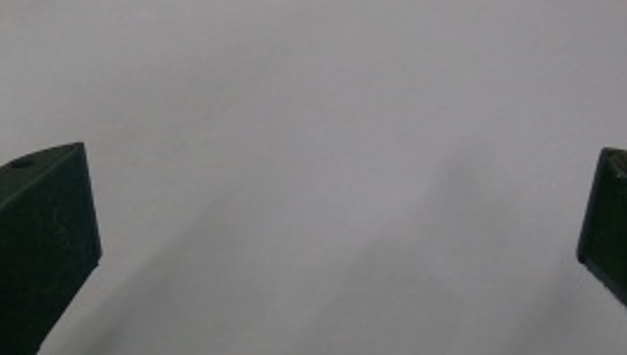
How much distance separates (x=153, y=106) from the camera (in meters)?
0.142

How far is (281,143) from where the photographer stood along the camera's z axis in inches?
5.49

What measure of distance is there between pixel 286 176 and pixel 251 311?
1.44 inches

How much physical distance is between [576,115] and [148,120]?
12.5cm

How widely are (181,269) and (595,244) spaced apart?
87 mm

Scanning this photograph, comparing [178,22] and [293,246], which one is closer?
[293,246]

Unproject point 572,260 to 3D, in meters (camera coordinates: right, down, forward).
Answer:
(0.066, 0.021, 0.130)

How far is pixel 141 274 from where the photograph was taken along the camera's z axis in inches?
4.69

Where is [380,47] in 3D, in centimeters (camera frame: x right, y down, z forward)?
(2.1, -4.1, 15.9)

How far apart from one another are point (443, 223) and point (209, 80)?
0.252 feet

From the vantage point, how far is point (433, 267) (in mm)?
126

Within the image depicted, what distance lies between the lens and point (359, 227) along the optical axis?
130 mm

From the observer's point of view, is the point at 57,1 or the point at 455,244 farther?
the point at 57,1

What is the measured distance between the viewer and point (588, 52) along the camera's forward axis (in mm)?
165

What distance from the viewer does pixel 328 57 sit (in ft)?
0.509

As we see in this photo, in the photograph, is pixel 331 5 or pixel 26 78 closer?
pixel 26 78

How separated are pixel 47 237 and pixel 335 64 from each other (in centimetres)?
10.2

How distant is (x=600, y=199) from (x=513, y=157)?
70mm

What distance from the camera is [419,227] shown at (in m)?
0.131

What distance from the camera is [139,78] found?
14.6cm

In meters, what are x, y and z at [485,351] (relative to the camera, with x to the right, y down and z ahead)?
(0.040, 0.040, 0.117)
